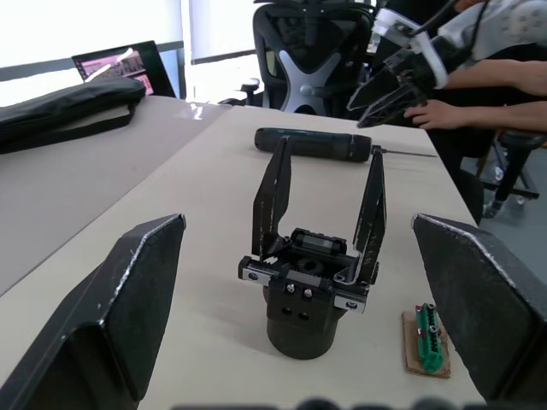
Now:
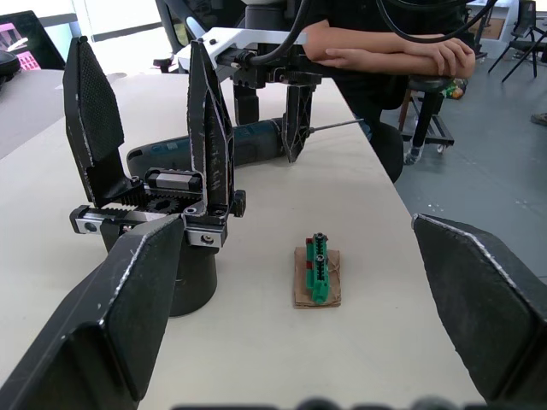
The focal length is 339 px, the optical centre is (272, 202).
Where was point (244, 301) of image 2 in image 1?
[359, 356]
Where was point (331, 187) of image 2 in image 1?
hidden
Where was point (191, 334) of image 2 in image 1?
[316, 379]
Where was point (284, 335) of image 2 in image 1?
[399, 397]
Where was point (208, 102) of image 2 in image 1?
[380, 200]
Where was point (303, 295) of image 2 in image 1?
[414, 362]
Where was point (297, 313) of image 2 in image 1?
[408, 377]
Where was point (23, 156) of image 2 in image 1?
[156, 182]
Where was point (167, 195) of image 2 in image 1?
[312, 256]
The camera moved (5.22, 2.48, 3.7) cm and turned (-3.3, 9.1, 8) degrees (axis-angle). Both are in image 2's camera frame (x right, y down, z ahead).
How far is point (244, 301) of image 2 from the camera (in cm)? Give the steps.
In image 1: (359, 356)
Lens distortion: small
Without the rotation = (359, 356) rotated by (3.3, -9.1, -8) degrees = (320, 320)
Disparity in x = 320 - 244 = 76 px
Pixels from centre = 320 - 272 = 48 px
Depth = (focal length · move right - pixels from centre · move ahead) / disparity = (339 · 5.22 - 48 · 3.7) / 76 = (1769.58 - 177.6) / 76 = 1591.98 / 76 = 20.9 cm
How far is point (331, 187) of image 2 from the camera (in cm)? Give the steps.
In image 1: hidden, so can't triangulate
Depth ≈ 31.2 cm
